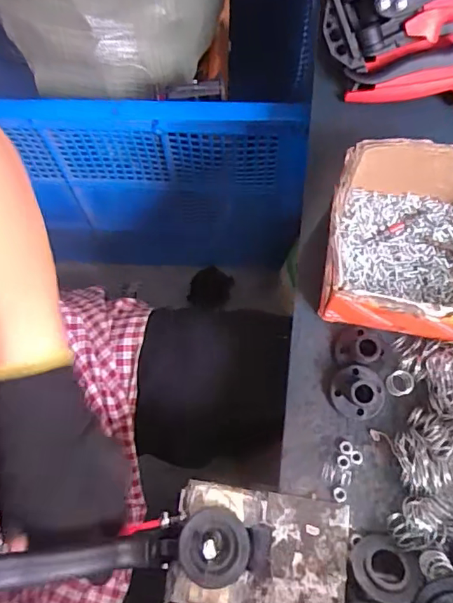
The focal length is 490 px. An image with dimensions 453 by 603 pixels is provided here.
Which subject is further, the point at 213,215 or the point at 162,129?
the point at 213,215

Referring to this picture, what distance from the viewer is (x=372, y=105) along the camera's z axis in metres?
0.490

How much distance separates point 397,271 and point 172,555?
28.2cm

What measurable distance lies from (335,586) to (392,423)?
0.124 metres

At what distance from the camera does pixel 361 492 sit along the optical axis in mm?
387

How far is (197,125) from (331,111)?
18.0 cm

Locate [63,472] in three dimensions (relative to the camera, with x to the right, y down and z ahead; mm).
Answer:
(-111, 115, 339)

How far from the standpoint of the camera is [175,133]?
64.7 centimetres

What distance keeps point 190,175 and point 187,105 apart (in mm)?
173

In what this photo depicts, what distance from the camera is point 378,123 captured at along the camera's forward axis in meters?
0.498

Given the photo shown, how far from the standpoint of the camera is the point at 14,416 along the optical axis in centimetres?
34.6

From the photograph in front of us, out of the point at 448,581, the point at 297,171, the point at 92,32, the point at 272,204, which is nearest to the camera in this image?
the point at 448,581

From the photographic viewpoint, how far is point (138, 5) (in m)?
0.603

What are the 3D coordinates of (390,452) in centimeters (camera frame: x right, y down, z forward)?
(12.9, 11.8, 39.6)

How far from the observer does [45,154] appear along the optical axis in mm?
726

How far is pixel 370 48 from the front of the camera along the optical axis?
18.44 inches

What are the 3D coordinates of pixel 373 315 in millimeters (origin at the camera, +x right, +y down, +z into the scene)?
(112, 10, 374)

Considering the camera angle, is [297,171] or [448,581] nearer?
[448,581]

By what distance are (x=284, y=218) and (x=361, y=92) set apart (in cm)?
36.8

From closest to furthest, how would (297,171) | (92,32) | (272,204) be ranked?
1. (92,32)
2. (297,171)
3. (272,204)

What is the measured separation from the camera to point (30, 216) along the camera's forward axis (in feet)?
1.129

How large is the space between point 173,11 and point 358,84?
311mm

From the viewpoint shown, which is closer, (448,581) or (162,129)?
(448,581)
